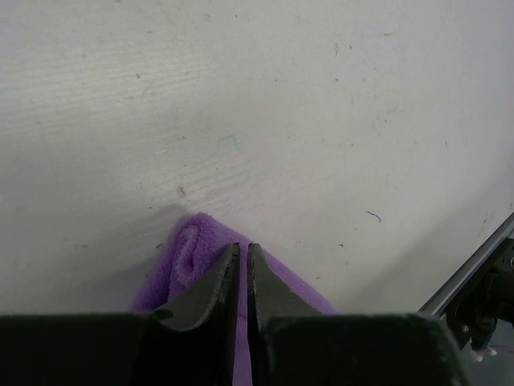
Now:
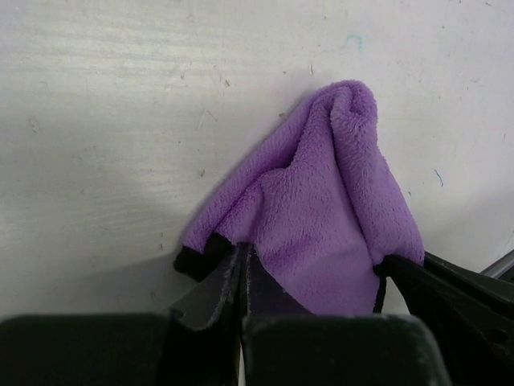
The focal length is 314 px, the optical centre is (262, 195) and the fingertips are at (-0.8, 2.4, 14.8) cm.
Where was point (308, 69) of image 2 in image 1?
[178, 192]
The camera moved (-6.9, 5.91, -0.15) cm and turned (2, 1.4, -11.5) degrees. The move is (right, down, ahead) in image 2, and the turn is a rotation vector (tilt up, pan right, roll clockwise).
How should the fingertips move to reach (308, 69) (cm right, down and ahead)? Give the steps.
Same point in image 1: (178, 192)
Lens distortion: small
Corrected for the turn = (178, 192) rotated by (-2, -1.4, 11.5) degrees = (171, 185)
Shift in x = 171 - 308 = -137 px
Pixels from centre = 171 - 262 = -91 px
Depth = (focal length · move right - pixels from centre · move ahead) / shift = (314 · (-6.9) - (-91) · (-0.15)) / (-137) = (-2166.6 - 13.65) / (-137) = -2180.25 / (-137) = 15.9 cm
Right of the camera = (x - centre x) · depth / focal length = (308 - 262) · 15.9 / 314 = 2.3 cm
Down from the camera = (y - centre y) · depth / focal length = (69 - 195) · 15.9 / 314 = -6.4 cm
From the fingertips = (right, down, depth) - fingertips = (2.3, -6.4, 15.9) - (-0.8, 2.4, 14.8) = (3.1, -8.8, 1.1) cm
Would the fingertips close on that exact spot? no
